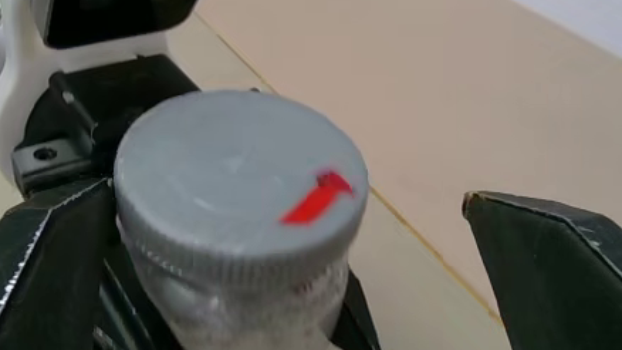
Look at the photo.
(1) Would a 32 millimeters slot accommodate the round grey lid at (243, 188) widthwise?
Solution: nope
